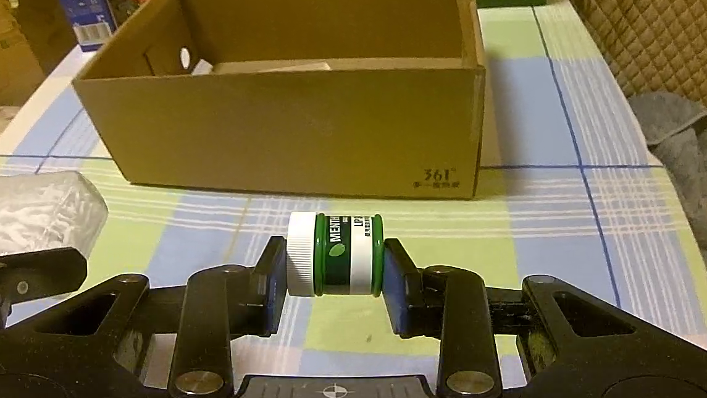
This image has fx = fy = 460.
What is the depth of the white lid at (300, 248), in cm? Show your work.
Real size ≈ 2.6 cm
Edge pixels: (299, 296), (302, 211)
Size in the image = √((302 - 299)² + (296 - 211)²) = 85 px
Distance from the camera = focal length × real size / size in the image = 460 × 2.6 / 85 = 14.1 cm
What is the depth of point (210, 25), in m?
0.538
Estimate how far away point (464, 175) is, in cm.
35.0
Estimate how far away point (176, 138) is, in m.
0.371
